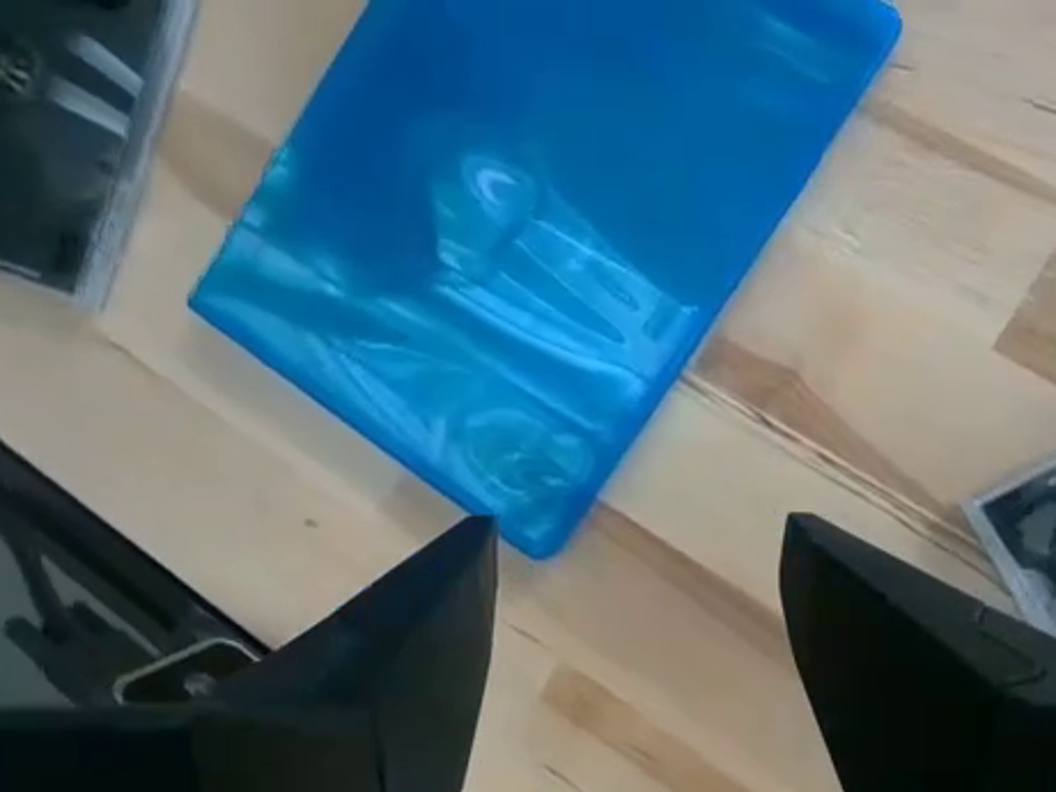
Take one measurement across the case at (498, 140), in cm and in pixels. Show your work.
Actual size ~ 13.9 cm
Opposite edges: (349, 40), (729, 294)
Size in the image = sqrt((729 - 349)**2 + (294 - 40)**2) = 457 px
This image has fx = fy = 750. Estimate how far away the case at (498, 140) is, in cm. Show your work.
Distance = focal length * actual size / size in the image = 750 * 13.9 / 457 = 22.8 cm
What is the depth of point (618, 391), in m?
0.206
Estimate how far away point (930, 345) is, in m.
0.194
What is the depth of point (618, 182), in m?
0.209
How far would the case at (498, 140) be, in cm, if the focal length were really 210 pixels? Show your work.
Distance = focal length * actual size / size in the image = 210 * 13.9 / 457 = 6.4 cm
